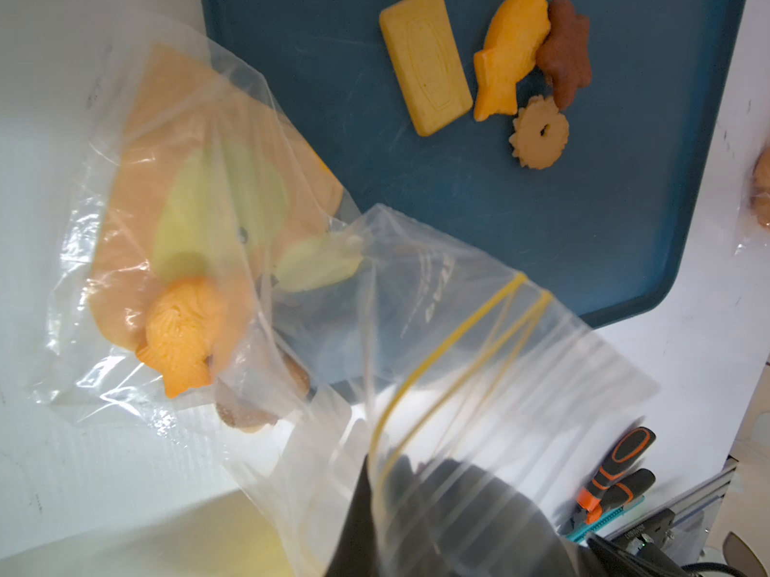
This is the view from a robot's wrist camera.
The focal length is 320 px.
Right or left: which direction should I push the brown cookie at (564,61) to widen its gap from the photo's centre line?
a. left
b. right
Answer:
b
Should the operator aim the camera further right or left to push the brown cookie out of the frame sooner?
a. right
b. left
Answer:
b
